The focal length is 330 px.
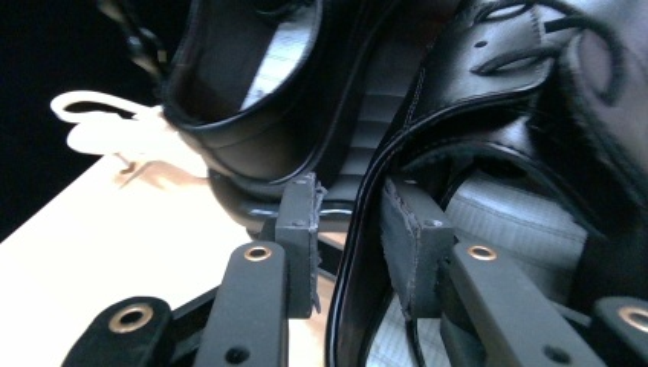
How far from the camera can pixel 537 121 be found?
0.08 m

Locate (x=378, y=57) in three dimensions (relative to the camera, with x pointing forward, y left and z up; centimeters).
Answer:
(21.5, -3.6, 8.1)

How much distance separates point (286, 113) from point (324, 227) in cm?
8.2

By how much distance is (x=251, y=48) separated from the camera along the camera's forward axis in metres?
0.21

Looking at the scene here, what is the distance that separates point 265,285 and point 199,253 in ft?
0.97

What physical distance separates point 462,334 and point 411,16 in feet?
0.68

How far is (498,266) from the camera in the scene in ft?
0.21

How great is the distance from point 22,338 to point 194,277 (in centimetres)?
16.5

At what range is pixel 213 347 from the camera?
0.159 feet

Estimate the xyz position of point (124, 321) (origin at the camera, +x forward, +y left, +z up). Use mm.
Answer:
(57, 34, -24)

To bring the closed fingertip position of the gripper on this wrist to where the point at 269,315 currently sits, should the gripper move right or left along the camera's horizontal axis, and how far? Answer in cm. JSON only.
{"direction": "left", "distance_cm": 1.8}

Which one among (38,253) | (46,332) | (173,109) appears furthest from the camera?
(38,253)

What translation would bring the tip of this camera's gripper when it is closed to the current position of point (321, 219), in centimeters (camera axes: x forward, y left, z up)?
(9.2, 1.0, -1.6)

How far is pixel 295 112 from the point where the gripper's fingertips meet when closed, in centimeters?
6.5

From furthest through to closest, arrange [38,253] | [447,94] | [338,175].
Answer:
[38,253] → [338,175] → [447,94]

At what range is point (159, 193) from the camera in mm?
387

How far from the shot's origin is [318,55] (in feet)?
0.55

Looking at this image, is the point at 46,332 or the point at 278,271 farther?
the point at 46,332

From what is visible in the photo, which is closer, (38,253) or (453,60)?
(453,60)

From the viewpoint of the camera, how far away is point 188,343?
0.200ft

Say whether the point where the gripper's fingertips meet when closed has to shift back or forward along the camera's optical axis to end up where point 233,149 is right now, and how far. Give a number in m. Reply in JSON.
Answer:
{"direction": "forward", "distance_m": 0.040}

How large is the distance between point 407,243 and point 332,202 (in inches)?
5.02

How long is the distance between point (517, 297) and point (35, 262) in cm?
46.0

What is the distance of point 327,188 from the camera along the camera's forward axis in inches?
8.33

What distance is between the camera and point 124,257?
34.1 centimetres

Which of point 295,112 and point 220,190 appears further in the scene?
point 220,190

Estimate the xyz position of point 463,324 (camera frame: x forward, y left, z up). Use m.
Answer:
(0.068, -0.029, -0.029)
